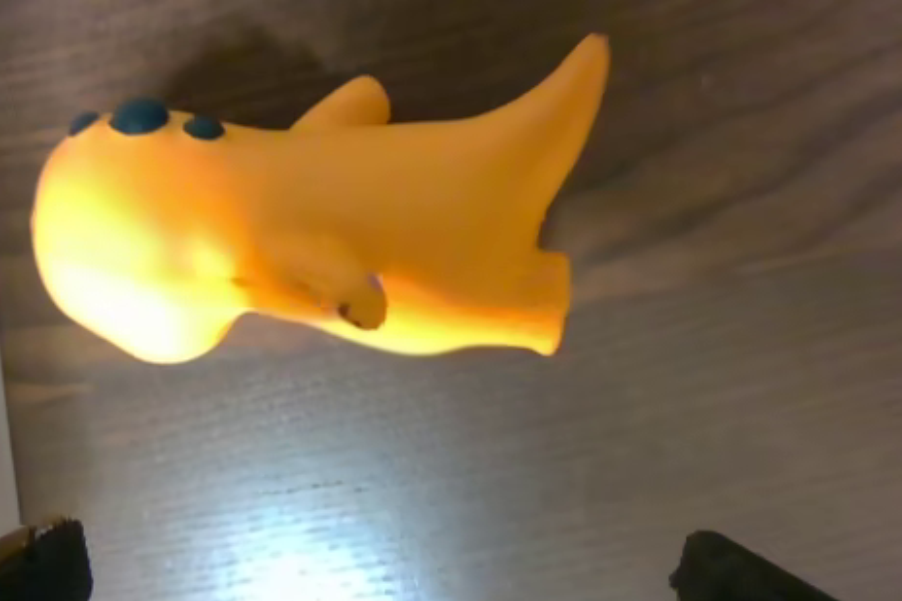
Prompt: How big is the gap between the gripper tips and the yellow toy (centimeters)? Answer in JSON.
Response: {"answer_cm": 8.1}

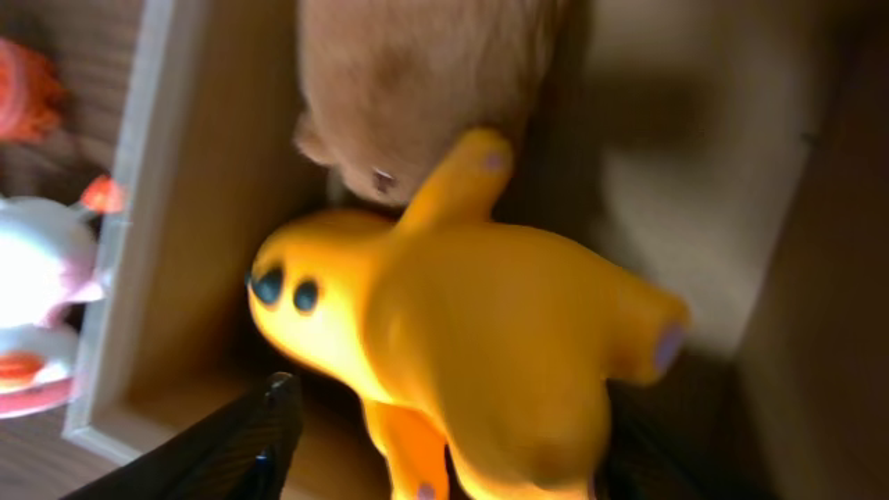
Prompt: How big is the gap between the gripper tips and the brown toy at pixel (424,68) (centimeters)? Answer in JSON.
Response: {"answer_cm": 8.6}

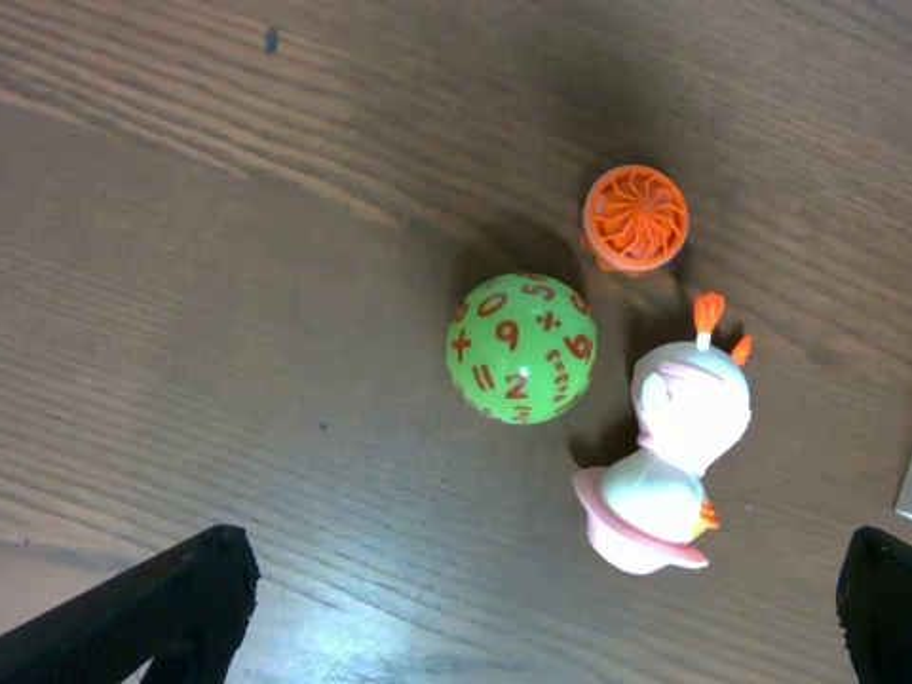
Prompt: How big is the gap between the gripper tips and the green ball-like toy at pixel (521,331) (centimeters)? Answer in JSON.
Response: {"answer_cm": 15.2}

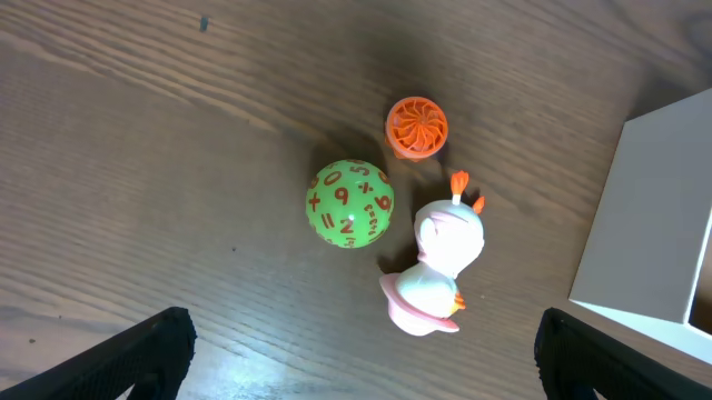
Prompt: How big is the gap between the gripper tips and the small orange round toy at pixel (416,122) (centimeters)? Answer in JSON.
Response: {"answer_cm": 22.9}

